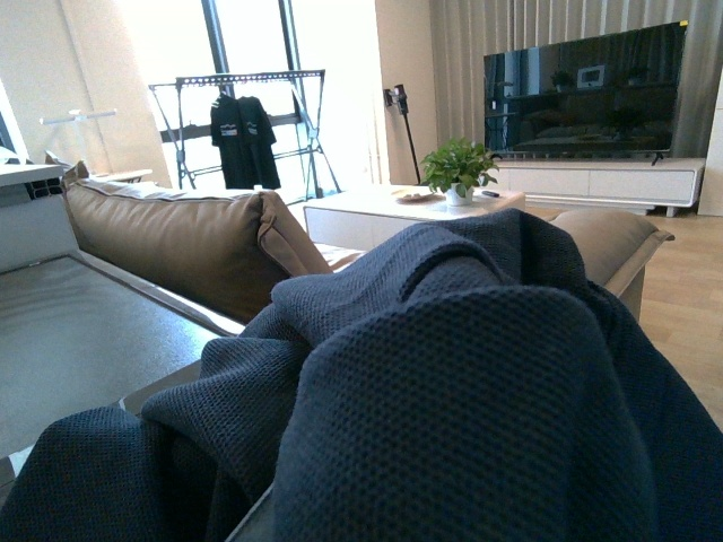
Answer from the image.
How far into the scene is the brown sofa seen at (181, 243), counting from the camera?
~72.6 centimeters
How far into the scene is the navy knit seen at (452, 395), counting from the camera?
~5.8 centimeters
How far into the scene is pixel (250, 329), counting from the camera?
~10.3 centimeters
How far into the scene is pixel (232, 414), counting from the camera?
~7.9 centimeters
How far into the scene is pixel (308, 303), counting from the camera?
~8.4 centimeters
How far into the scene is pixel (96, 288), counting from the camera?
~49.9 centimeters
